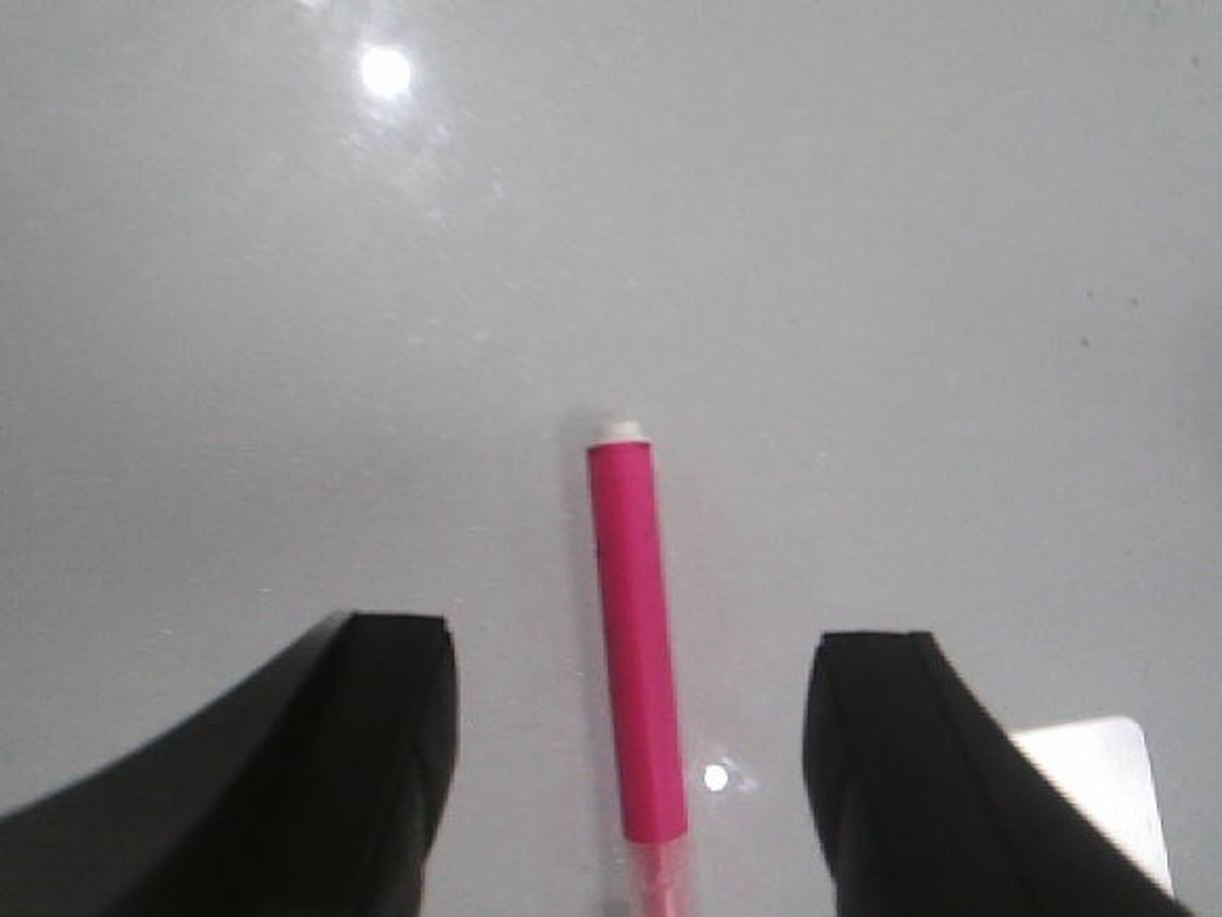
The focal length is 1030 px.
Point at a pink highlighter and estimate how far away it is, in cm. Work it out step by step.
Position in the image: (623, 457)
Endpoints: (610, 695), (674, 688)
Span in pixels = √((674 - 610)² + (695 - 688)²) = 64 px
Real span ≈ 1.5 cm
Depth = focal length · real span / span in pixels = 1030 · 1.5 / 64 = 24.1 cm
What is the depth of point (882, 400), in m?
0.261
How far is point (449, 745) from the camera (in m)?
0.112
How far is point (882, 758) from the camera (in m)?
0.090
